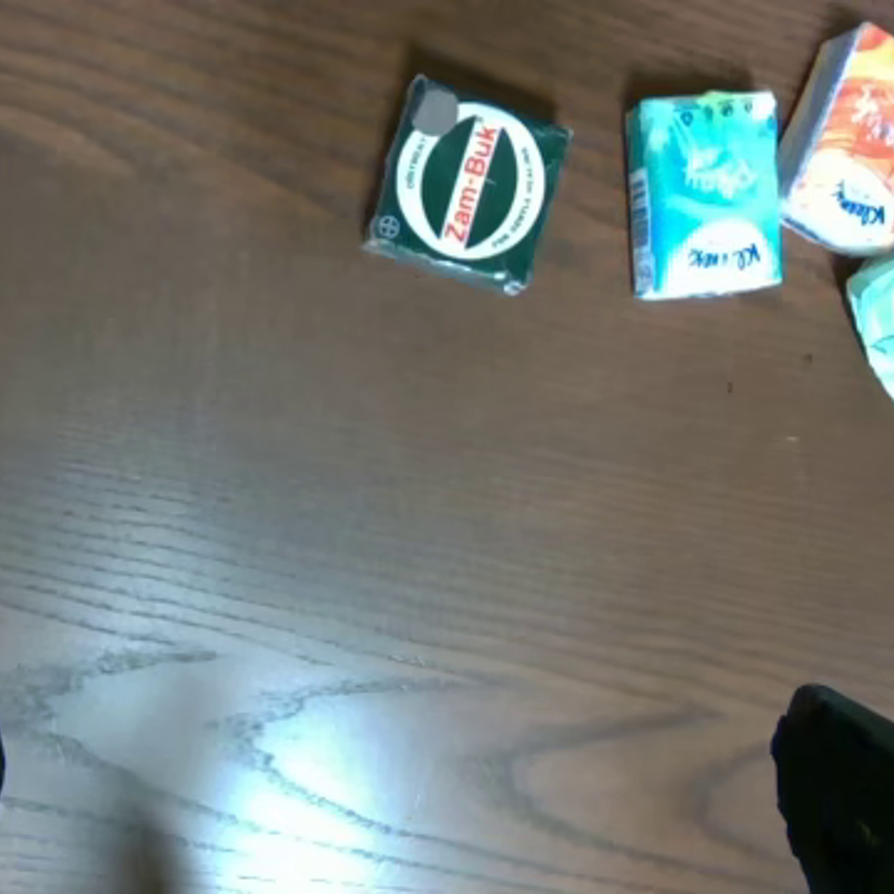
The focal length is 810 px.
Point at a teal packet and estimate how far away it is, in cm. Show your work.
Pixel: (704, 137)
Edges: (700, 98), (709, 294)
Span in the image = √((709 − 700)² + (294 − 98)²) = 196 px
Actual span ≈ 7.2 cm
Distance from the camera = focal length × actual span ÷ span in the image = 810 × 7.2 ÷ 196 = 29.8 cm
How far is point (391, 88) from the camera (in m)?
0.31
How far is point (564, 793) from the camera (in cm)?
36.2
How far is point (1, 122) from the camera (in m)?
0.30
